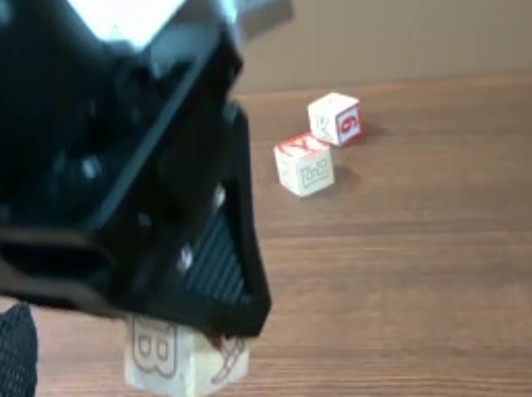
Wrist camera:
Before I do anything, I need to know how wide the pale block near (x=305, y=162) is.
0.036 meters
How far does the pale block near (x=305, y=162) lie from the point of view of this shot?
0.465 meters
